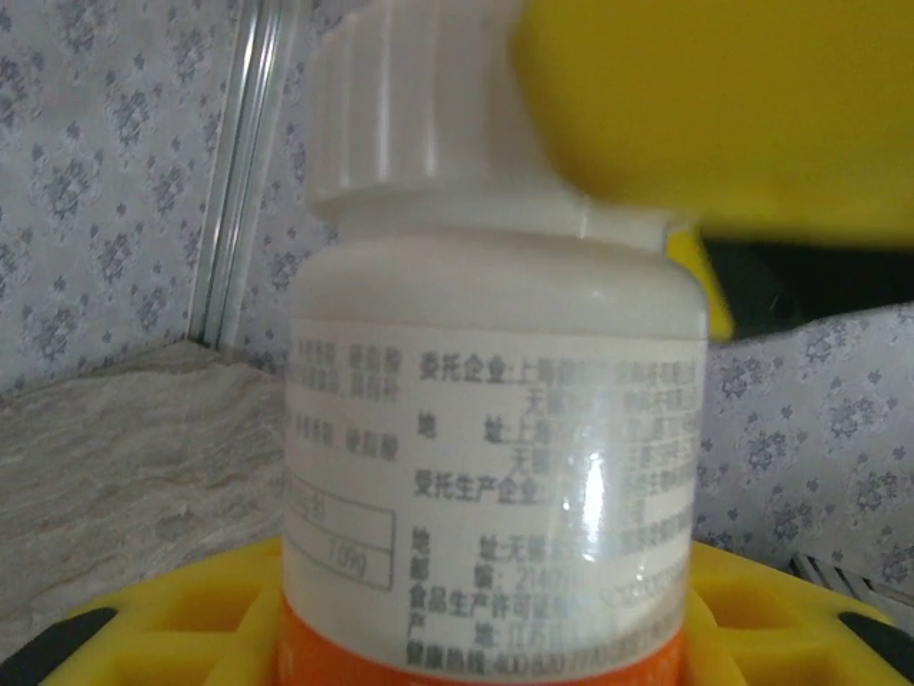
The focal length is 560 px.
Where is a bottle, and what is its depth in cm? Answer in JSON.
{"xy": [500, 335], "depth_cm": 5.0}
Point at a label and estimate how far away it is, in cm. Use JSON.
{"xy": [490, 486], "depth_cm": 5.1}
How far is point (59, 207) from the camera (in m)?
0.455
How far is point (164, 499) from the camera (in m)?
0.396
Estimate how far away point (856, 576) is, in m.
0.602
